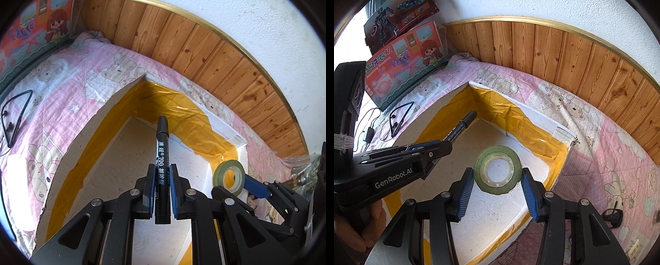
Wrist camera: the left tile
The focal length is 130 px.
Now determine: the surface at (216, 165) or the white foam box at (115, 99), which is farther from the camera? Answer in JSON.
Answer: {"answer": "surface at (216, 165)"}
Now determine: the surface at (103, 166) or the black marker at (162, 154), which is farther from the camera? Answer in JSON.
Answer: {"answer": "surface at (103, 166)"}
Now determine: the surface at (77, 130) or the surface at (75, 198), which is farther from the camera? Answer in JSON.
Answer: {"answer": "surface at (77, 130)"}
Now determine: the surface at (81, 181) or the surface at (171, 108), which is farther from the camera? Answer in JSON.
Answer: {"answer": "surface at (171, 108)"}
